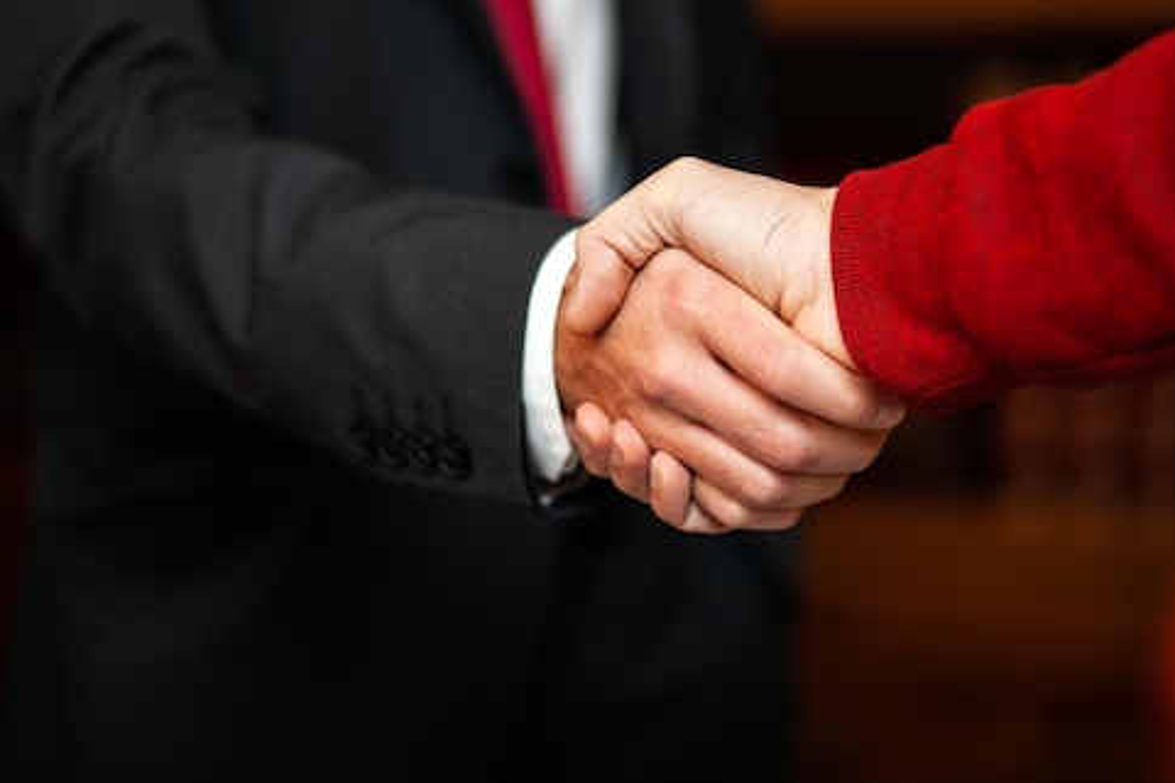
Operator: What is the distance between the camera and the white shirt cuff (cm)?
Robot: ~75.9 cm
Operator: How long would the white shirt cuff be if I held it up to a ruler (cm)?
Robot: ~7.8 cm
